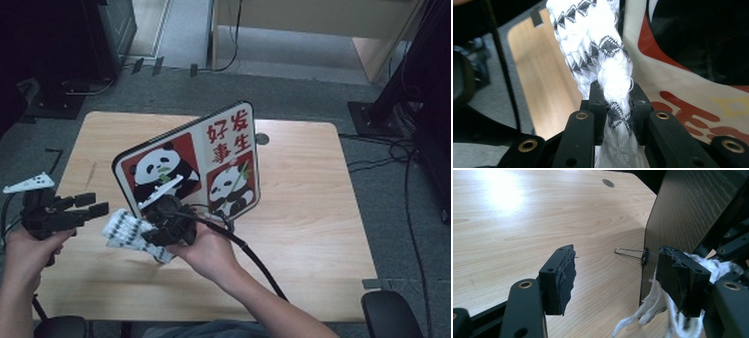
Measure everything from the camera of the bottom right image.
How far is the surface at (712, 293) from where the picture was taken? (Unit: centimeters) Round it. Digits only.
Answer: 6
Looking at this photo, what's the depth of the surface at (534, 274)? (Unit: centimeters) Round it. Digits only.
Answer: 23
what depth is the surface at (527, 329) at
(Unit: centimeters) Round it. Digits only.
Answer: 5
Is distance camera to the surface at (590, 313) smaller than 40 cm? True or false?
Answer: true
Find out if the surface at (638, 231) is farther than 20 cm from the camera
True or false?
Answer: true
